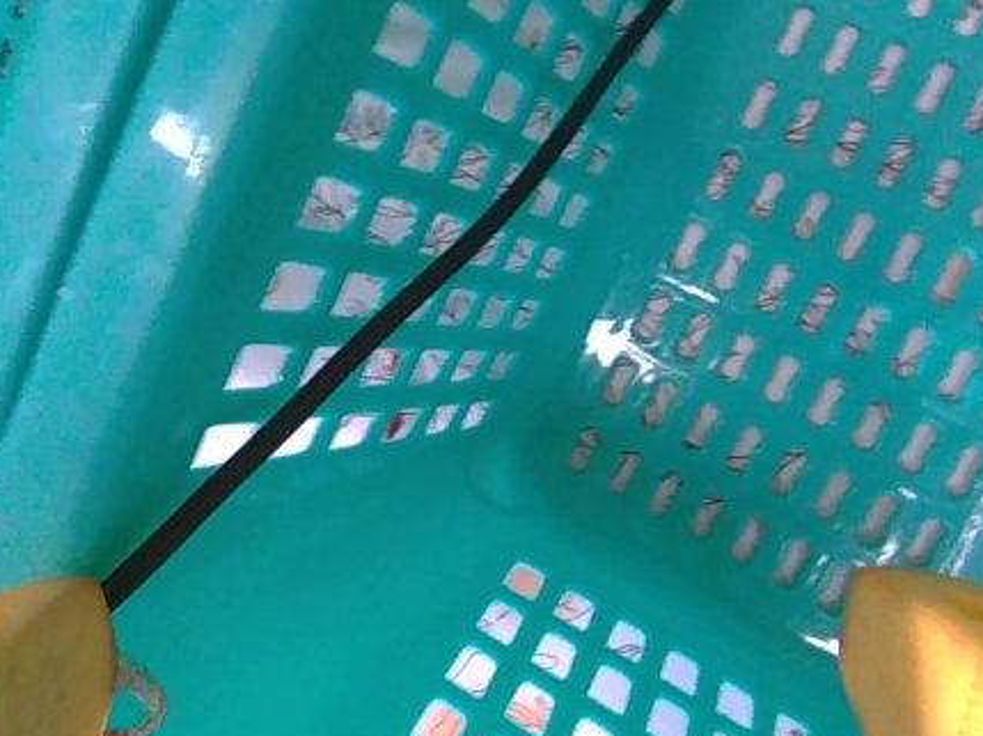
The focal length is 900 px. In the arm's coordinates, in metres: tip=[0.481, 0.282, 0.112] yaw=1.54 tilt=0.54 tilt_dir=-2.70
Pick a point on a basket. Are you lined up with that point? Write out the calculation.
Basket: at (835, 308)
Where the gripper would land: (592, 465)
Offset right in the picture: about 0.047 m
Offset up in the picture: about 0.031 m
Picture right, in the arm's axes = (cos(yaw), sin(yaw)) = (cos(1.54), sin(1.54)) = (0.031, 1.000)
Picture up, in the arm's axes = (-sin(yaw), cos(yaw)) = (-1.000, 0.031)
Move = offset right * picture right + offset up * picture up = 0.047 * (0.031, 1.000) + 0.031 * (-1.000, 0.031) = (-0.030, 0.048) m
Target = tip + move = (0.481, 0.282) + (-0.030, 0.048) = (0.451, 0.330) m
Distance to move = sqrt((-0.030)^2 + 0.048^2) = 0.057 m
Lined up (within 0.02 m)? 0.057 >= 0.02, so no
